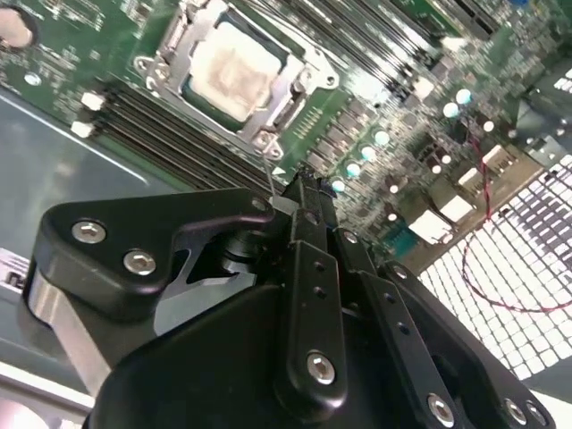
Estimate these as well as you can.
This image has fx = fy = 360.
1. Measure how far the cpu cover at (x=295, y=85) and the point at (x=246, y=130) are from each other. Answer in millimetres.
40 millimetres.
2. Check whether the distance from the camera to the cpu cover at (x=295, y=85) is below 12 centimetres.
Nope.
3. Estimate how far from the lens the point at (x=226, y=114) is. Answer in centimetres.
21.4 centimetres.
